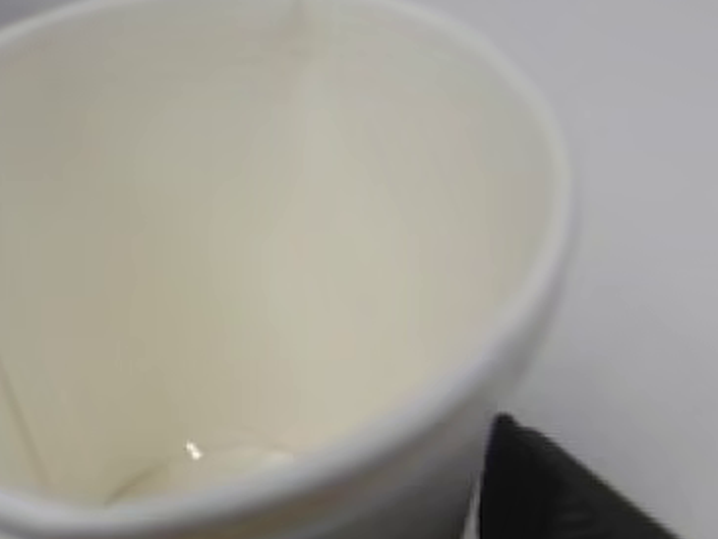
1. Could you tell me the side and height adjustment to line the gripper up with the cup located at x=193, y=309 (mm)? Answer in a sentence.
To aim the arm at the cup located at x=193, y=309, jog it 4 millimetres to the left and 11 millimetres up.
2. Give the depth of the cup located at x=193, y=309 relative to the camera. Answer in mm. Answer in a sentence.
The z-distance from the camera to the cup located at x=193, y=309 is 144 millimetres.
